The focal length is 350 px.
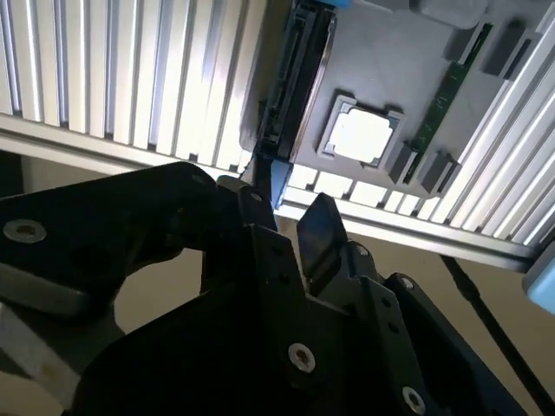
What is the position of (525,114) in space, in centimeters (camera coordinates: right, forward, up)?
(22.7, 30.8, 8.3)

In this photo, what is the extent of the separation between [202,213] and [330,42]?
0.319ft

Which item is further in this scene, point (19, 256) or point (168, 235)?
point (168, 235)

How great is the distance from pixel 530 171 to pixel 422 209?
0.352 feet

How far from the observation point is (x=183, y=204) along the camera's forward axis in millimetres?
99

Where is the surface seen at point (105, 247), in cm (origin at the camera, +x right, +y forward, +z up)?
(-3.6, 7.2, -0.9)

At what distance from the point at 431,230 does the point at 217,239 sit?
0.33m

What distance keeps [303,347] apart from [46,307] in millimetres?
49

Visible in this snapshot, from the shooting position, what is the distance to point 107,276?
0.219 feet

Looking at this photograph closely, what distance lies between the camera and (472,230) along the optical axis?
1.239 ft

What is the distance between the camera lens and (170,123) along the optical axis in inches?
12.71

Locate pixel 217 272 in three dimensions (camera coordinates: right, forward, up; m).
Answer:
(-0.017, 0.098, -0.019)

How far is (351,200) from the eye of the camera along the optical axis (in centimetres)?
36.1

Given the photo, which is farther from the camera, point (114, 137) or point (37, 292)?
point (114, 137)

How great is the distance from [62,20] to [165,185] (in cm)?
27.3

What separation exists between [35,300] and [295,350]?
0.05 meters

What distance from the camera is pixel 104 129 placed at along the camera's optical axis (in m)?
0.33

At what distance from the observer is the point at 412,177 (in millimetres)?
311

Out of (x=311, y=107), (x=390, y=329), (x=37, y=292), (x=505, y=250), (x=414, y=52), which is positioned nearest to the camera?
(x=37, y=292)

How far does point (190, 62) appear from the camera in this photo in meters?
0.29

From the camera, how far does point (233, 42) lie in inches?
11.19

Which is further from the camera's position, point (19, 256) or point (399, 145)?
point (399, 145)

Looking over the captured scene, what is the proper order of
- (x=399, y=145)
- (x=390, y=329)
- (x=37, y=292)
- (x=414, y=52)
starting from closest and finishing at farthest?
(x=37, y=292) → (x=390, y=329) → (x=414, y=52) → (x=399, y=145)
